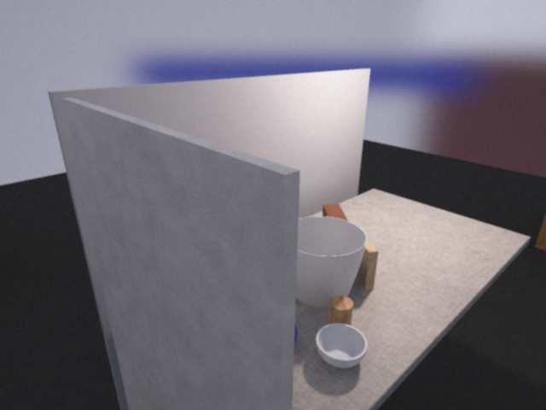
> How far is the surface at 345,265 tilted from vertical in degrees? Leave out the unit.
7
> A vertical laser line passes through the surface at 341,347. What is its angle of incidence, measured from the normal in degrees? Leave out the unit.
1
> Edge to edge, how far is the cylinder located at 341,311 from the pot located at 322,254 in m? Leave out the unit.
0.03
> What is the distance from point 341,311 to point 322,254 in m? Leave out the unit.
0.28
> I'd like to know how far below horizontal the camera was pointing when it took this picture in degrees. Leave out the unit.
24
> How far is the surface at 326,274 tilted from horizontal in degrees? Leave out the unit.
81
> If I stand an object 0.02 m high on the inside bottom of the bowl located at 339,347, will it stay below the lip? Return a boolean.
true
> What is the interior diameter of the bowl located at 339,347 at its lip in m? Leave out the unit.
0.10
